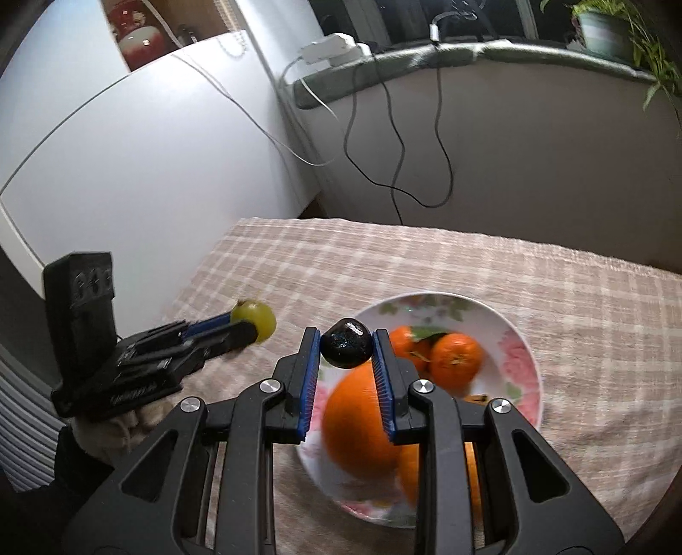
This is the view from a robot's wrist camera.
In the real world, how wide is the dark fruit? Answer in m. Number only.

0.025

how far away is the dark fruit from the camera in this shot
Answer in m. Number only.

0.118

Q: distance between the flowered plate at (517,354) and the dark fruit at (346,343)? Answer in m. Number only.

0.129

